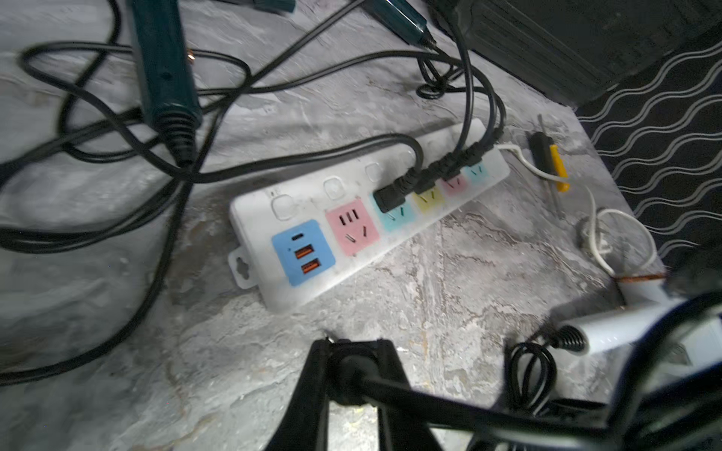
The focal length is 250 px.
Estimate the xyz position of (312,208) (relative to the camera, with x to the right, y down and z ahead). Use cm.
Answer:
(-3.1, -0.4, 18.2)

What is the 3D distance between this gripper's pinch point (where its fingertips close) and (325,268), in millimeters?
79

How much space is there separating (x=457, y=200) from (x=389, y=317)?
0.403 feet

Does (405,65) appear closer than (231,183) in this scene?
No

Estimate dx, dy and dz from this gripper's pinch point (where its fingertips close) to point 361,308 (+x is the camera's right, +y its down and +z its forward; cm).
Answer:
(0.5, 2.2, 10.8)

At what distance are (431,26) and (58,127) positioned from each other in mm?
455

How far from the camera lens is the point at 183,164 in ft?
0.528

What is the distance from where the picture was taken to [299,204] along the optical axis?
17.9 centimetres

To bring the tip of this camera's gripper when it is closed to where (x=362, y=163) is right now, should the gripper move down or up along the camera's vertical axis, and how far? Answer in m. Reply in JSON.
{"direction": "up", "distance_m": 0.090}

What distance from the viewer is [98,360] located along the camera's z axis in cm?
13.4

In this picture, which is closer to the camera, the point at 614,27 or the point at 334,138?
the point at 334,138

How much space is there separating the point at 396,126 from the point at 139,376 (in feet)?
0.937

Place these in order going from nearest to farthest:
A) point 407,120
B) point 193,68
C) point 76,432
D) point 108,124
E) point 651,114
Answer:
1. point 76,432
2. point 108,124
3. point 193,68
4. point 407,120
5. point 651,114

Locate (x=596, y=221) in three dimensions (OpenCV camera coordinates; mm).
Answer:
(371, 13, 388)

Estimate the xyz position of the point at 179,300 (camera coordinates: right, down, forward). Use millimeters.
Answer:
(-109, 51, 157)

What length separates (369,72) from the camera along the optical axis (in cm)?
30.1

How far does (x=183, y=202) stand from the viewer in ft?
0.561

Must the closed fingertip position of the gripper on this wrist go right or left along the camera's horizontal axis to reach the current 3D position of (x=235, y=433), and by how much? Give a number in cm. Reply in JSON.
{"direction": "left", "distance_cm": 7.0}

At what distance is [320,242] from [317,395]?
0.112 meters

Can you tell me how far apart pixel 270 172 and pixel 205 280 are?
89 millimetres

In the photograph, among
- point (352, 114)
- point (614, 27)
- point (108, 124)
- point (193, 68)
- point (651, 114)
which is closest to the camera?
point (108, 124)

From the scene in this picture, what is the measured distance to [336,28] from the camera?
0.301 m

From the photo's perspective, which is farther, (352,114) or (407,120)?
(407,120)

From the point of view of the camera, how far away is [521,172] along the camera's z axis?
370 mm

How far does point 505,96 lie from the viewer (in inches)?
16.73

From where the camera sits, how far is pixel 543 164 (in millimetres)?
386

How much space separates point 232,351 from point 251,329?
0.015m
